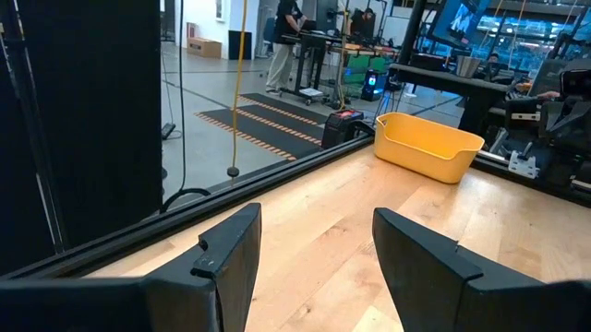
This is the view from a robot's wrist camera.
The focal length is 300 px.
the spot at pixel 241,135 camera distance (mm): 3035
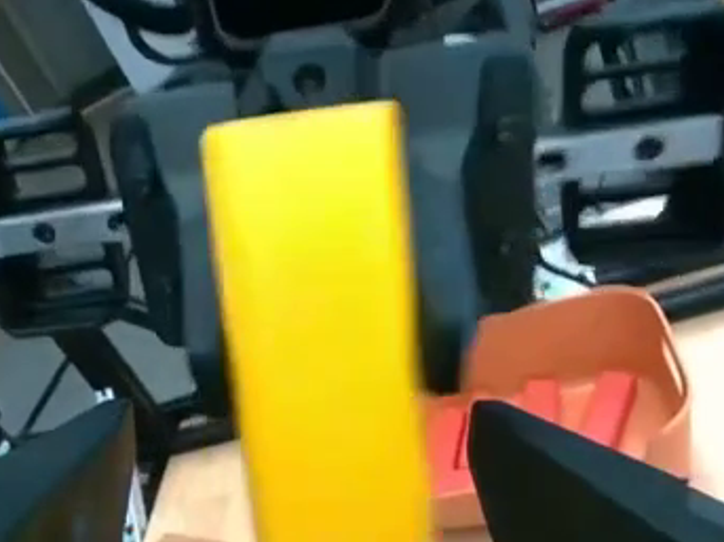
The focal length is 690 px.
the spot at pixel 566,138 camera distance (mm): 162
